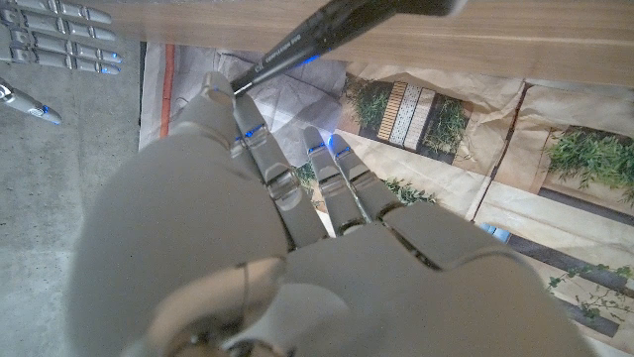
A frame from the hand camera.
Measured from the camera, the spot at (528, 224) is 431mm away.
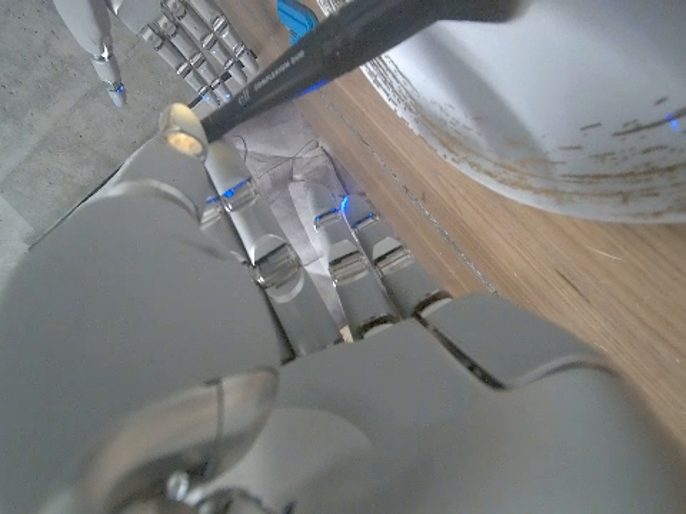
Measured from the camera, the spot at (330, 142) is 644mm away.
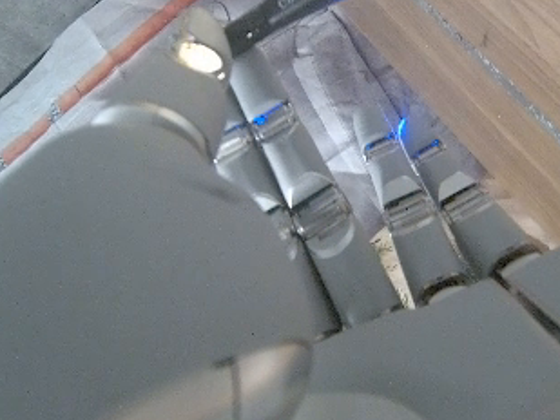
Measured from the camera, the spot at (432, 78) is 510mm away.
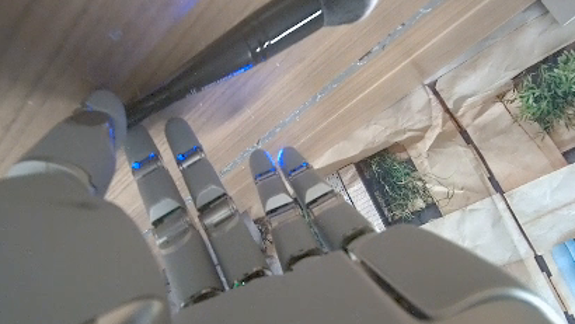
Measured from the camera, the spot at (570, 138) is 454mm away.
